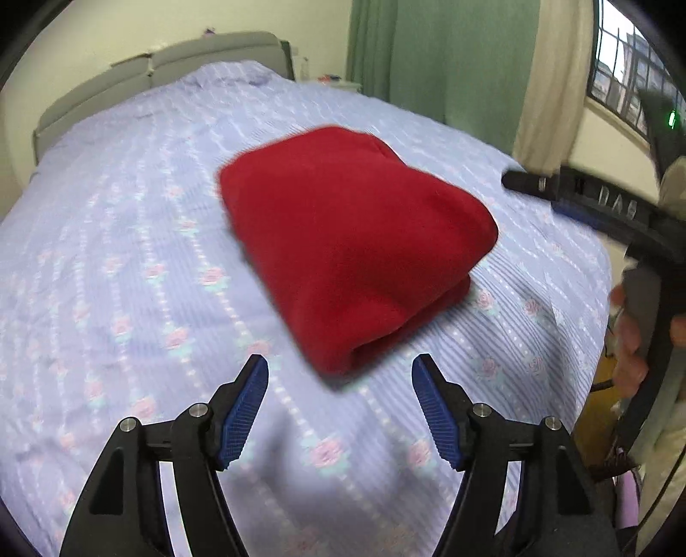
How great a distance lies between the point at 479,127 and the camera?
1091 millimetres

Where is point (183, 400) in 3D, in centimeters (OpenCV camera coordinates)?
(-10.8, 7.5, 14.7)

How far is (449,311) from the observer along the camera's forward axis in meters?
0.22

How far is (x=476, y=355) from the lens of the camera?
20.0 centimetres

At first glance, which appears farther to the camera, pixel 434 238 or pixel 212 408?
pixel 434 238

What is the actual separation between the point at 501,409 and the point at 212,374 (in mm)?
226

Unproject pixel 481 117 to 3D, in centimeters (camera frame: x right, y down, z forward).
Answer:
(77.0, -95.2, 104.5)

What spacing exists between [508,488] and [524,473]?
15.5cm

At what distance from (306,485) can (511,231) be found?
38.5cm

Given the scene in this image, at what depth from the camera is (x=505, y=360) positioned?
198 mm

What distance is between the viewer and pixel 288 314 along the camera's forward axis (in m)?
0.17

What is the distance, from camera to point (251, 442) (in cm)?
14.3

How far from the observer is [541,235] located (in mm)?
327

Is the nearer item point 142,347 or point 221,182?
point 142,347

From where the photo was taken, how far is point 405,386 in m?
0.18

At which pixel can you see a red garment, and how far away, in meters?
(352, 244), 0.144 meters

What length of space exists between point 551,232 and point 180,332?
20.95 inches
